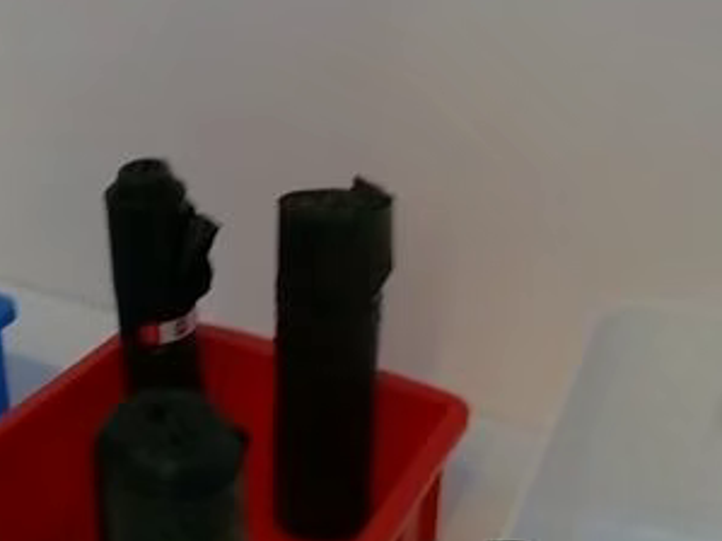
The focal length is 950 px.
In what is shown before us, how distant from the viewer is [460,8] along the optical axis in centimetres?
46.1

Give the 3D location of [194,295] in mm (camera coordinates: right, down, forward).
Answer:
(-76, 12, 425)

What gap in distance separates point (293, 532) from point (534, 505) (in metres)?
0.151

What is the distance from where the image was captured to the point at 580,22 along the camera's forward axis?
0.443 m

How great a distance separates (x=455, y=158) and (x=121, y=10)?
209mm

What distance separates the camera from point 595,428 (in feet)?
1.405

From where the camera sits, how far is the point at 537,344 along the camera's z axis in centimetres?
51.7

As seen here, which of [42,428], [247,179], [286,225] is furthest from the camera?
[247,179]

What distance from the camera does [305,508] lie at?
1.397 ft

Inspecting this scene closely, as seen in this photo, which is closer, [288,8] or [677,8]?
[677,8]

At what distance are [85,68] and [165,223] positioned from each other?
201mm

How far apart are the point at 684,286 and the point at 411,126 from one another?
0.154 metres

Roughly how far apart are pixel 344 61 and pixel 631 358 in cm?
20.5

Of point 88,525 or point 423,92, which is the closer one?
point 88,525

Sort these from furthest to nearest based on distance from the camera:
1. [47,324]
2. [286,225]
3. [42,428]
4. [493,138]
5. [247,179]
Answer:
[47,324], [247,179], [493,138], [42,428], [286,225]

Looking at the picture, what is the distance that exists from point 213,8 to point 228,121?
6.3 centimetres

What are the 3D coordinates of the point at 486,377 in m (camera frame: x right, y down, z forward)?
(0.069, 0.060, 0.538)

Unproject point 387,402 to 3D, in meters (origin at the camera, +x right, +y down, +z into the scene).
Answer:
(0.011, 0.060, 0.436)

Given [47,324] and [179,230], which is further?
[47,324]

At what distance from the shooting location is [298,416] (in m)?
0.409

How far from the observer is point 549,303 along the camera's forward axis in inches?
19.92

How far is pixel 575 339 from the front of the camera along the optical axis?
50.8 cm

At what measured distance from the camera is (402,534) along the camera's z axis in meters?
0.382
